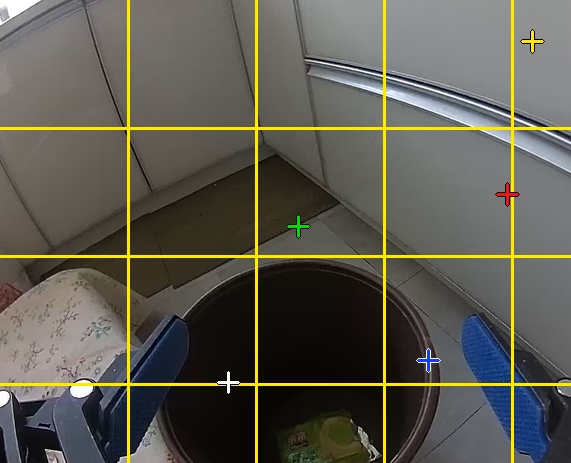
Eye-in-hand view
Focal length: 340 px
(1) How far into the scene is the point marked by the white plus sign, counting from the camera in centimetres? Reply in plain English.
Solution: The depth is 38.9 centimeters.
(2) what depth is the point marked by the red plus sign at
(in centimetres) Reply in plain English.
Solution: Close to 33.7 centimeters.
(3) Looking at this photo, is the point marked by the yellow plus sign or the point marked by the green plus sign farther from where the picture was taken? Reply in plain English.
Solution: It would be the point marked by the green plus sign.
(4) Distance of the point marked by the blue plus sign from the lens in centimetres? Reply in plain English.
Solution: Approximately 24.3 centimeters.
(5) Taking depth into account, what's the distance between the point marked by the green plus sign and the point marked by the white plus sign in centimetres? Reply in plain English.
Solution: approx 53.8 centimeters
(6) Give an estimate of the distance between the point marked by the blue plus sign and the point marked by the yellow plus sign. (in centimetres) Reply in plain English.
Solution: About 31.0 centimeters apart.
